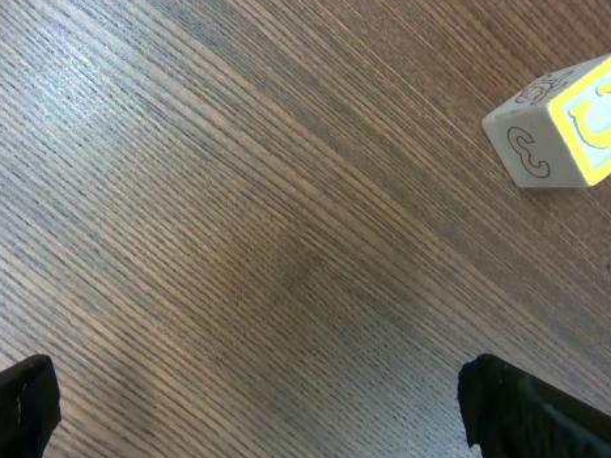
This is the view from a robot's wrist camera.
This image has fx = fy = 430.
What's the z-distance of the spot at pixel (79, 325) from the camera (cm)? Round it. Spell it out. Thirteen centimetres.
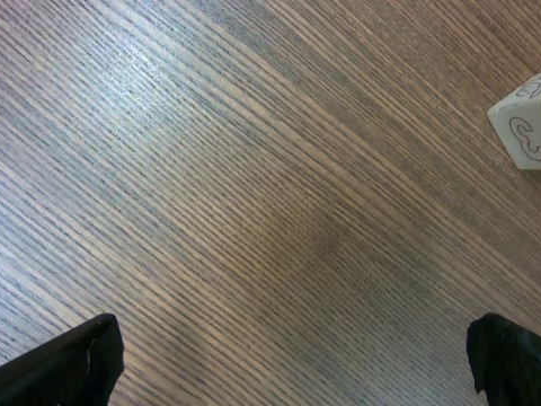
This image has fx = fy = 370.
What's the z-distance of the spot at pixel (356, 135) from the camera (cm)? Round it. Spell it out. Fourteen centimetres.
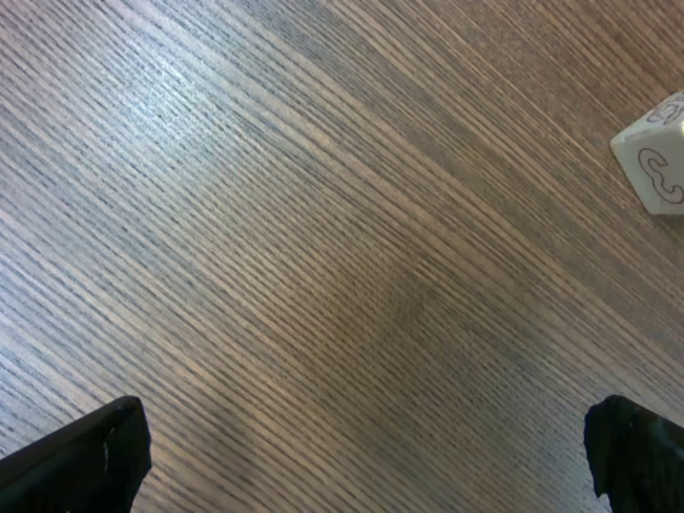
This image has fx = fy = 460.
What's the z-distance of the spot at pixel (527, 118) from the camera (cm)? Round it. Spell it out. Fifteen centimetres.
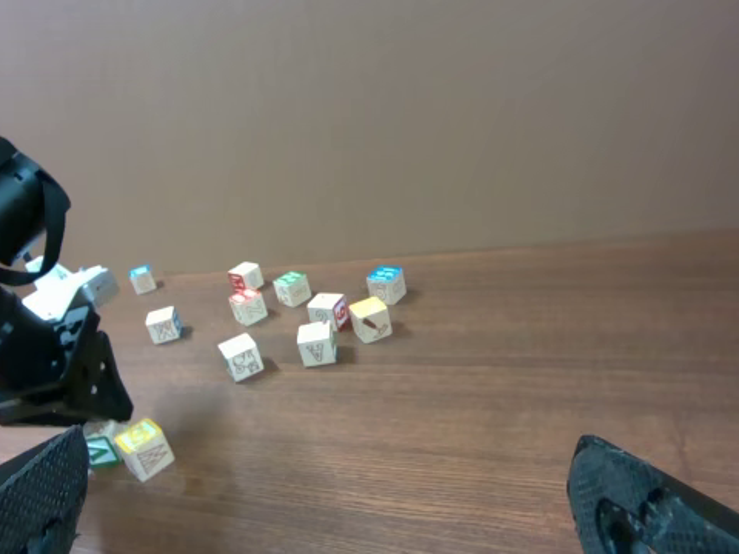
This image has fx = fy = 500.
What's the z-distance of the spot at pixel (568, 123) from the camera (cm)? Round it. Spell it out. Fifty-three centimetres.
